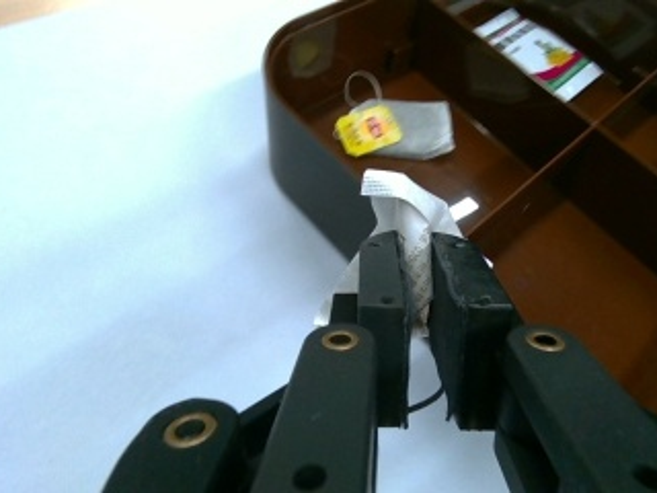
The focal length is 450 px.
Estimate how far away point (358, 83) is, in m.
0.267
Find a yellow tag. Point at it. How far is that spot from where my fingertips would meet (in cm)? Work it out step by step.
Where the fingertips would meet: pixel (413, 276), depth ≈ 11.4 cm
Yellow tag: pixel (368, 128), depth ≈ 24.8 cm
Forward = object depth - fingertip depth = 24.8 - 11.4 = 13.4 cm
Right of the fingertips ≈ -1.4 cm
Down from the fingertips ≈ -7.3 cm
Straight-line distance = √(forward² + right² + down²) = √(13.4² + (-1.4)² + (-7.3)²) = 15.3 cm
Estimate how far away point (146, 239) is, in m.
0.208
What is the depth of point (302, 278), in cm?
21.2
